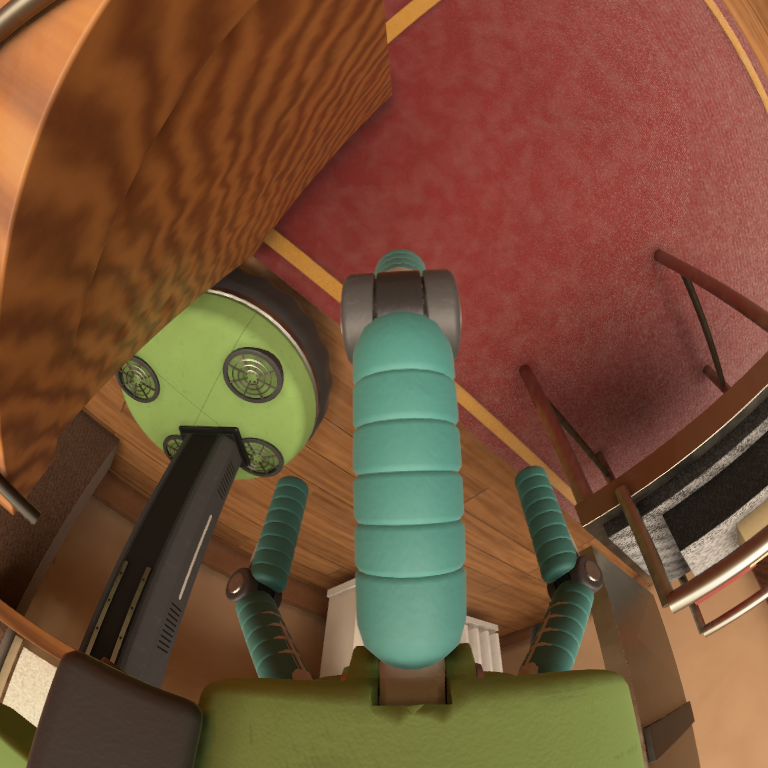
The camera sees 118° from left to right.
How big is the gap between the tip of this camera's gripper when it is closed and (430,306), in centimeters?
8.8

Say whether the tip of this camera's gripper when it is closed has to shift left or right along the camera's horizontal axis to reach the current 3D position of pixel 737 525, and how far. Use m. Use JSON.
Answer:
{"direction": "right", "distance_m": 0.582}

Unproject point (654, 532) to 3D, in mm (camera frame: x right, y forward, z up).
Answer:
(496, 523, -272)

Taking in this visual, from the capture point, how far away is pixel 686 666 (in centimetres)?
118.0

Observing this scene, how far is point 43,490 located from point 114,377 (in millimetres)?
494

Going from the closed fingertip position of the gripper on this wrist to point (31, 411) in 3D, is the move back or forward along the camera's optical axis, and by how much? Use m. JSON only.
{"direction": "forward", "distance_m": 0.042}

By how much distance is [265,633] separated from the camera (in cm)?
8.6

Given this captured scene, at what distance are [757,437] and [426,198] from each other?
0.802 metres

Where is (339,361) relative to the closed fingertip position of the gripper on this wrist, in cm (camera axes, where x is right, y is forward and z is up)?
(-13.0, 88.0, 7.8)

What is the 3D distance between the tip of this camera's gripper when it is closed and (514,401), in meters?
0.975

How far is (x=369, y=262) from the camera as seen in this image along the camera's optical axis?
83.1 centimetres

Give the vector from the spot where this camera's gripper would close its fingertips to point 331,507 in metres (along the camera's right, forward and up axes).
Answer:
(-0.210, 1.238, -0.456)

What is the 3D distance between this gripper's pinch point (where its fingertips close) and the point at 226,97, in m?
0.224

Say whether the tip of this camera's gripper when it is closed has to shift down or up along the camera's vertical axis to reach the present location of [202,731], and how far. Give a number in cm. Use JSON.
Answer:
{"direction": "down", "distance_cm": 3.3}

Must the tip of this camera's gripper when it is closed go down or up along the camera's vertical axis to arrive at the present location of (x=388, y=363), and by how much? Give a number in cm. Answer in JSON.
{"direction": "up", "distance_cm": 1.9}

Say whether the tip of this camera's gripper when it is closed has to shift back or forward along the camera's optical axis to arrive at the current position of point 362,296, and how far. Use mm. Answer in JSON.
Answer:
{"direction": "back", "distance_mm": 83}

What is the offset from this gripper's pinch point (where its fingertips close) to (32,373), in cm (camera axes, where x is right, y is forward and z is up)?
(-21.9, 2.2, 2.3)

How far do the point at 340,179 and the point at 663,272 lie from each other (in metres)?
0.864

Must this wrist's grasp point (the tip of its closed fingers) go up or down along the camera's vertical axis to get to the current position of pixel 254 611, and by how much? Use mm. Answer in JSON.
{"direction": "down", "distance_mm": 53}

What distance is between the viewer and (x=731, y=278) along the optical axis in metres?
0.759
